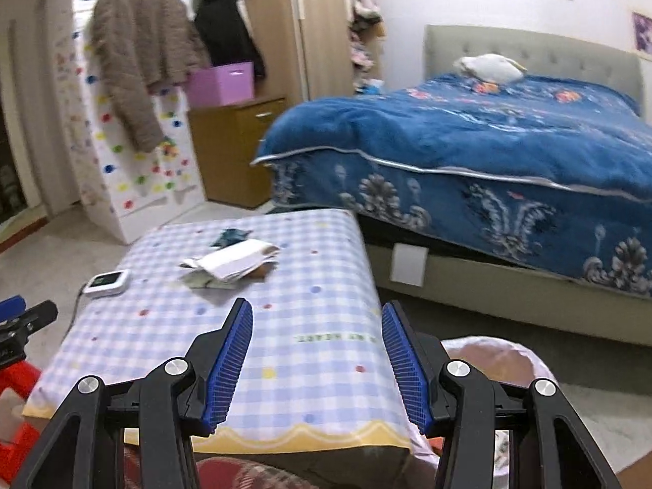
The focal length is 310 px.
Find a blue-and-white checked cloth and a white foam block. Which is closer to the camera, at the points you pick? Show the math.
Blue-and-white checked cloth: at (317, 385), depth ≈ 28.6 cm
White foam block: at (407, 257), depth ≈ 72.7 cm
Depths: 28.6 < 72.7
Answer: blue-and-white checked cloth
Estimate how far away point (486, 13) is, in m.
1.745
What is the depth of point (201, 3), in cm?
145.7
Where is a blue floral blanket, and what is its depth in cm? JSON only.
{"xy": [541, 173], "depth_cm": 45.5}
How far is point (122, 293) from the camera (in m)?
0.446
